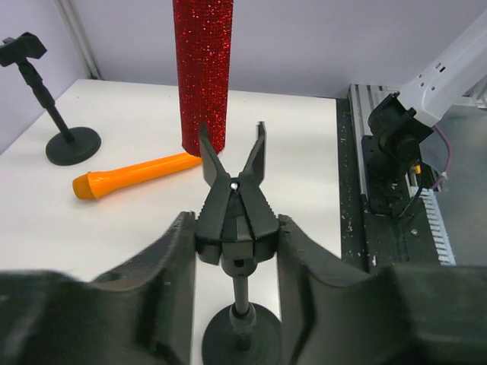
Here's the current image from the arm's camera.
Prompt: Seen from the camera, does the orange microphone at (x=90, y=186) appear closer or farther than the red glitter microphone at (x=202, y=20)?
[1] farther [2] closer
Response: 1

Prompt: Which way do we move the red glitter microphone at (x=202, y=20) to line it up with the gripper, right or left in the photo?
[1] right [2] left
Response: 1

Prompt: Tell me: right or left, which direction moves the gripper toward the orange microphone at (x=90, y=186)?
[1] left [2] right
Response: 1

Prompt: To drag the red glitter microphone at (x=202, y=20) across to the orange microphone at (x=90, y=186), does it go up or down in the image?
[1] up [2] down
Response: 2

